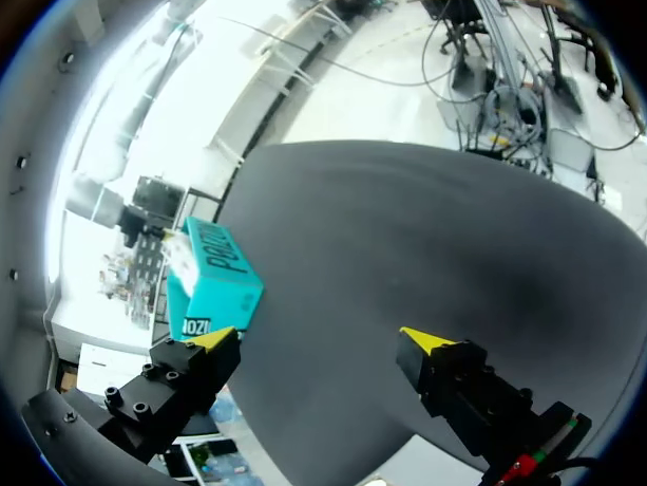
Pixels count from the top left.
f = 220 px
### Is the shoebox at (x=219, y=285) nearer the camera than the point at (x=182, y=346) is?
No.

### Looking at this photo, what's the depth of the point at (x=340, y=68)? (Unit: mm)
2120 mm.

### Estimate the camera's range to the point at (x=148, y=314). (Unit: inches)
95.5 in.

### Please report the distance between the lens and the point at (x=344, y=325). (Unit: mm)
322 mm.

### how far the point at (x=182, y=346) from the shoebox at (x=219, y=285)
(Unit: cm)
37.5 cm.

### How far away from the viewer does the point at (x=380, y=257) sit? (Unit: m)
0.315 m.

